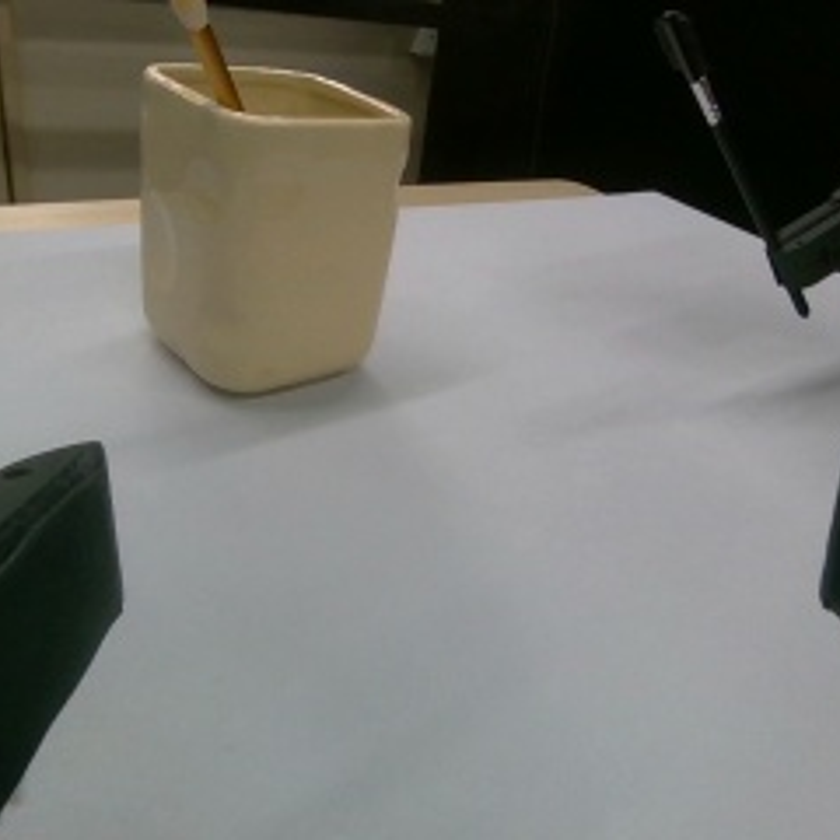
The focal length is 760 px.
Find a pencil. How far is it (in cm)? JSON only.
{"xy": [211, 57], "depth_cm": 24.0}
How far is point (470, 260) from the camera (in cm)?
47.9
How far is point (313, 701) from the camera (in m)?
0.195
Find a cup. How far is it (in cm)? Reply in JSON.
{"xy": [267, 218], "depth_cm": 26.1}
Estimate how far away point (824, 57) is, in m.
1.072
